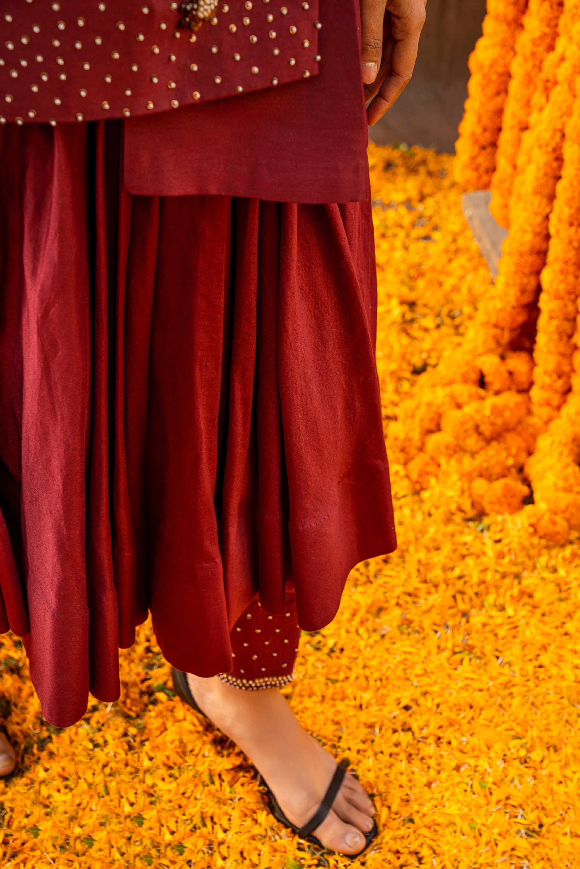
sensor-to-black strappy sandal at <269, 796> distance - 1033 millimeters.
